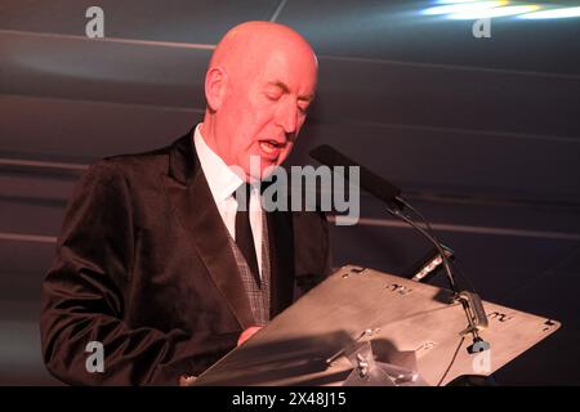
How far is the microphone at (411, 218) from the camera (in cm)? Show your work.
Edges: (322, 144), (488, 348)
Actual size parallel to the image plane: about 36.1 cm
Size in pixels = sqrt((488 - 322)^2 + (348 - 144)^2) = 263 px
Focal length: about 2970 px
Depth = focal length * actual size / size in pixels = 2970 * 36.1 / 263 = 407.7 cm
